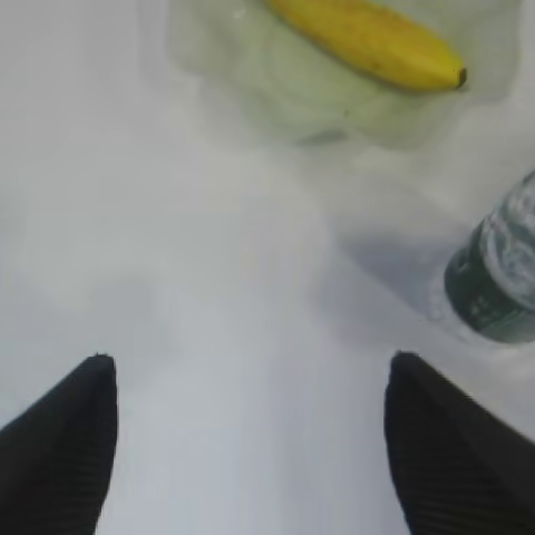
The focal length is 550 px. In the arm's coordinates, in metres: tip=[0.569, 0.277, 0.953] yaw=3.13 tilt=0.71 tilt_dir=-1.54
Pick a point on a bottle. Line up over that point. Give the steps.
Bottle: at (522, 279)
Where the gripper would land: (258, 424)
Gap right in the image ≈ 0.106 m
Gap up in the image ≈ 0.053 m
Image right, in the arm's axes = (cos(yaw), sin(yaw)) = (cos(3.13), sin(3.13)) = (-1.000, 0.012)
Image up, in the arm's axes = (-sin(yaw), cos(yaw)) = (-0.012, -1.000)
Move = gap right × image right + gap up × image up = 0.106 × (-1.000, 0.012) + 0.053 × (-0.012, -1.000) = (-0.107, -0.052) m
Goal = tip + move = (0.569, 0.277) + (-0.107, -0.052) = (0.462, 0.225) m
Length of the move = √((-0.107)² + (-0.052)²) = 0.119 m
Already lined up (within 0.02 m)? 0.119 ≥ 0.02, so no
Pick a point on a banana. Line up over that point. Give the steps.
Banana: at (372, 38)
Where the gripper would land: (258, 424)
Gap right in the image ≈ 0.072 m
Gap up in the image ≈ 0.227 m
Image right, in the arm's axes = (cos(yaw), sin(yaw)) = (cos(3.13), sin(3.13)) = (-1.000, 0.012)
Image up, in the arm's axes = (-sin(yaw), cos(yaw)) = (-0.012, -1.000)
Move = gap right × image right + gap up × image up = 0.072 × (-1.000, 0.012) + 0.227 × (-0.012, -1.000) = (-0.075, -0.226) m
Goal = tip + move = (0.569, 0.277) + (-0.075, -0.226) = (0.494, 0.051) m
Length of the move = √((-0.075)² + (-0.226)²) = 0.238 m
Already lined up (within 0.02 m)? 0.238 ≥ 0.02, so no
